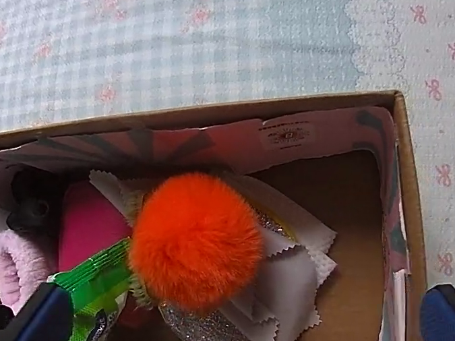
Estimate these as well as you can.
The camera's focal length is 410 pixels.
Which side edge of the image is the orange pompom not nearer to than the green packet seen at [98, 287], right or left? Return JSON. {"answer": "left"}
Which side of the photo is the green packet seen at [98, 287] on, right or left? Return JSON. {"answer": "left"}
